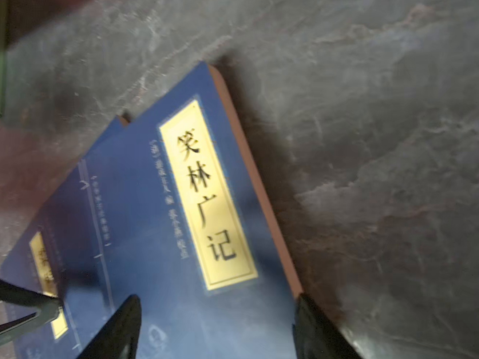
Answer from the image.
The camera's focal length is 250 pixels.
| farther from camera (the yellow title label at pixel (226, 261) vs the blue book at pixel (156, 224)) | the blue book |
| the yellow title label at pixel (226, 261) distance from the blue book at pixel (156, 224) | 5.0 cm |
